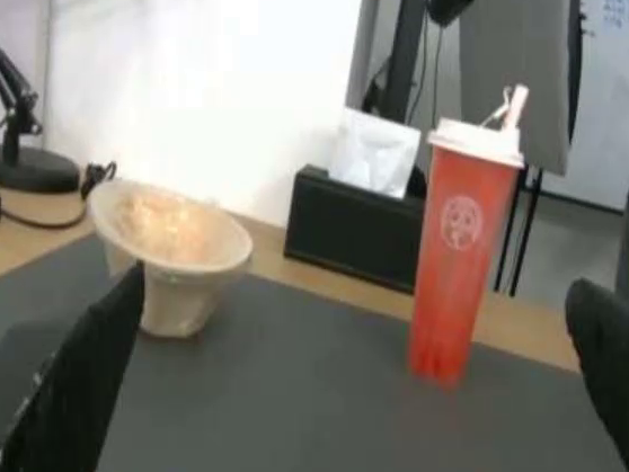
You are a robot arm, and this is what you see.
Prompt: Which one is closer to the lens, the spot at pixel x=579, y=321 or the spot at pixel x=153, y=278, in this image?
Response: The spot at pixel x=579, y=321

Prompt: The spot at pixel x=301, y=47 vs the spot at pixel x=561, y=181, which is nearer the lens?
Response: The spot at pixel x=301, y=47

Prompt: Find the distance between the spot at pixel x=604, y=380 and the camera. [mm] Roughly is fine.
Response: 113 millimeters

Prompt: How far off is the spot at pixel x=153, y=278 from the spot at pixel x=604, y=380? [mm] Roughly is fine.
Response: 377 millimeters

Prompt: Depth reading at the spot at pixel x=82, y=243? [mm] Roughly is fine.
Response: 641 millimeters

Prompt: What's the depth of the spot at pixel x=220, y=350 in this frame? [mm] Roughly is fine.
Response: 486 millimeters

